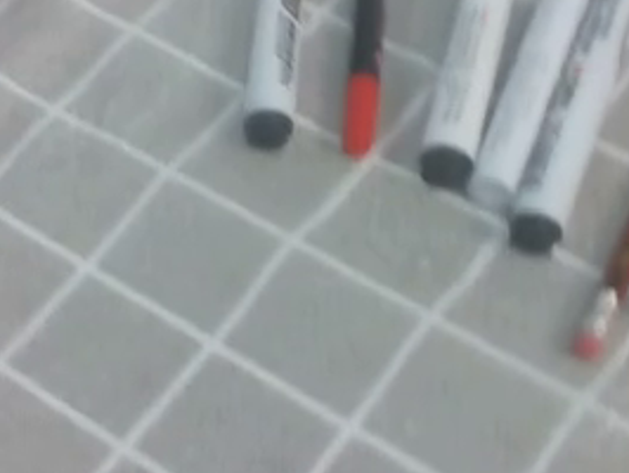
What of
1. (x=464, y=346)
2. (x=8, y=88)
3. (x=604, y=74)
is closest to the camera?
(x=464, y=346)

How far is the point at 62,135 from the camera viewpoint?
0.45m

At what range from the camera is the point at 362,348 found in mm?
393

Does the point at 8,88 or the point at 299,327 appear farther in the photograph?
the point at 8,88

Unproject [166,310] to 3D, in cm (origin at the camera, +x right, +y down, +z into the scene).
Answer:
(-4.2, 2.1, 40.6)

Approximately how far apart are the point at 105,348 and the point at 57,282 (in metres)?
0.03

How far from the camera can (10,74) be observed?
1.516ft

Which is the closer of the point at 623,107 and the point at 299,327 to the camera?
the point at 299,327

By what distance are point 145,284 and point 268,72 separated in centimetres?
7.7

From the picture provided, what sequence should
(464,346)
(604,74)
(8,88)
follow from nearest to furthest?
1. (464,346)
2. (604,74)
3. (8,88)

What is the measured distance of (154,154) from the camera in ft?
1.44

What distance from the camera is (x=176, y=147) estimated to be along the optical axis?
438 mm

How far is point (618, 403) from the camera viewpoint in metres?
0.38

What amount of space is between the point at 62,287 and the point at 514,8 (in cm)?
16.5

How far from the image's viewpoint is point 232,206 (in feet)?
1.39

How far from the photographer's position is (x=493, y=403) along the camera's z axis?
14.95 inches

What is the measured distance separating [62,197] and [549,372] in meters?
0.16

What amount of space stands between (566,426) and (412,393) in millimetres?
41

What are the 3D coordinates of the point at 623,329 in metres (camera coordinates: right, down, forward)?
(0.084, 0.025, 0.388)

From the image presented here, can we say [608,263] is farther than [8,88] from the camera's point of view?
No

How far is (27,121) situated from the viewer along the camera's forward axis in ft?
1.48

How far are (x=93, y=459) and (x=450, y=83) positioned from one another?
15.2cm

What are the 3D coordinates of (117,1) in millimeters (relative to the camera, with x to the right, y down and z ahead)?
(-65, -78, 475)
